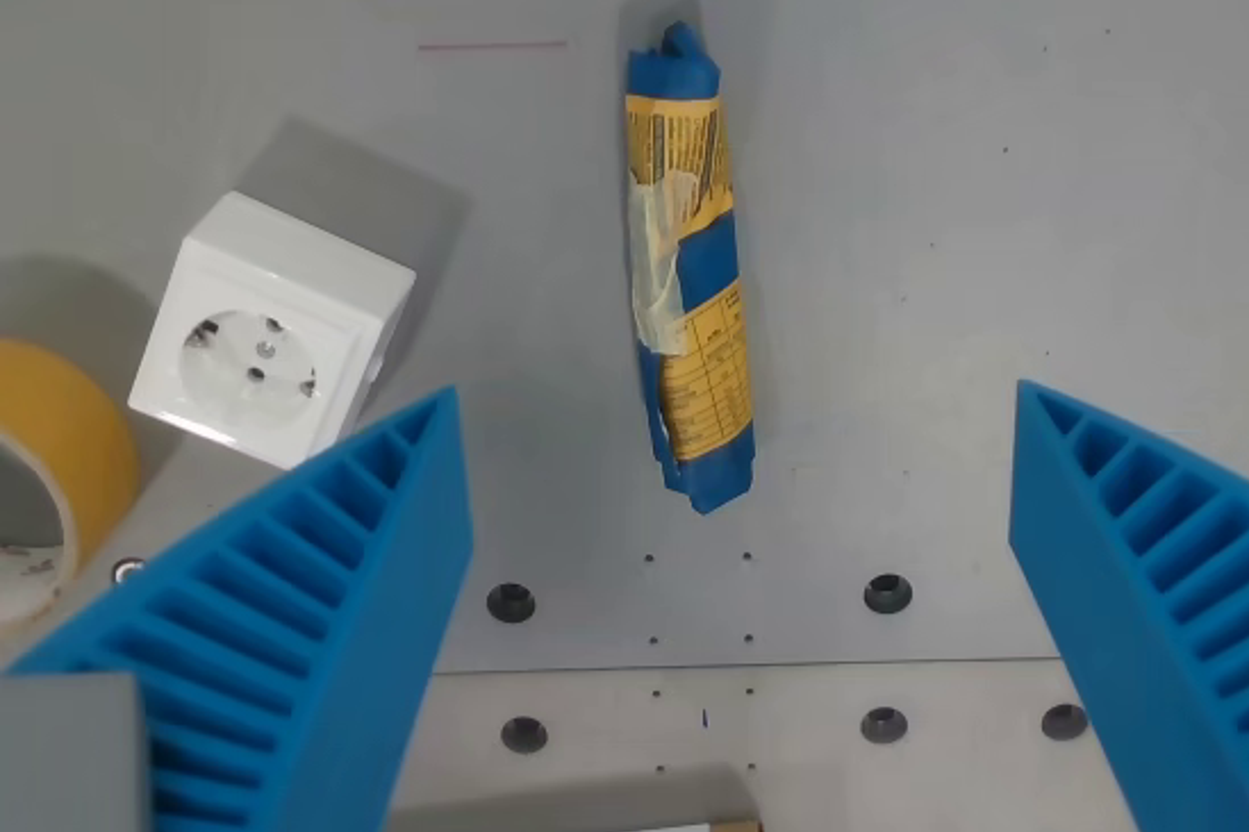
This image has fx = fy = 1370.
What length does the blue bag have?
155 mm.
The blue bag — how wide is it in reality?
36 mm.
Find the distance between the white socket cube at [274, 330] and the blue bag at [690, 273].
131 mm.
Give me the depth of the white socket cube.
430 mm.
